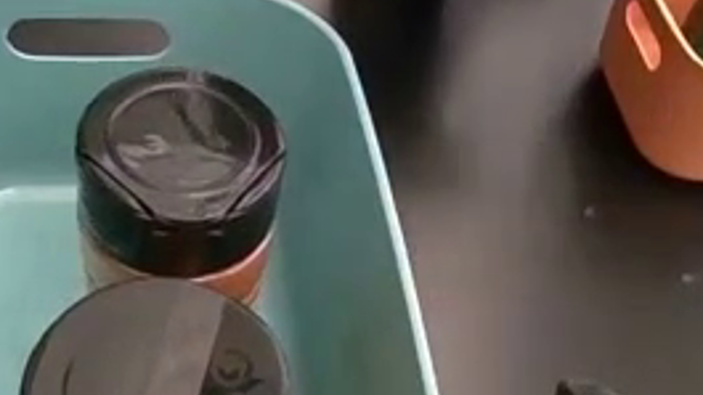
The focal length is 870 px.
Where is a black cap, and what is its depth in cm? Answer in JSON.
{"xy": [181, 139], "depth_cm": 17.8}
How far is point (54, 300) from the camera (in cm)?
27.5
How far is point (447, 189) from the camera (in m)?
0.329
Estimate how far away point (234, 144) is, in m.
0.180
